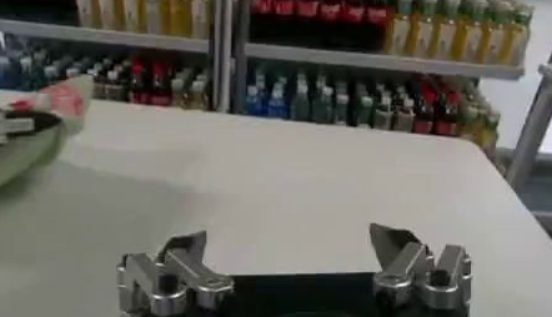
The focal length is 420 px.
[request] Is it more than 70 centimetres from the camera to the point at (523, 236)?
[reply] no
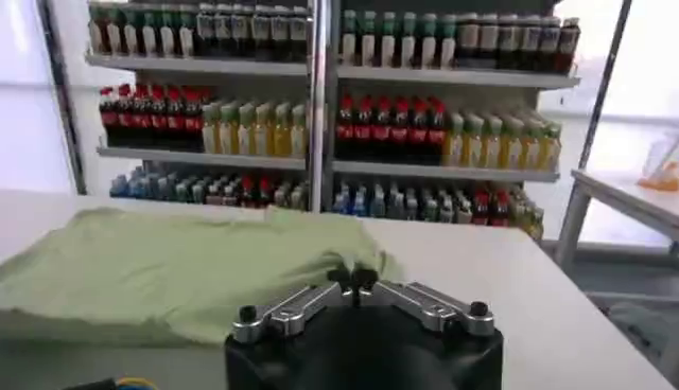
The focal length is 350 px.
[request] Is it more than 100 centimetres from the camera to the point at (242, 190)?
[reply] yes
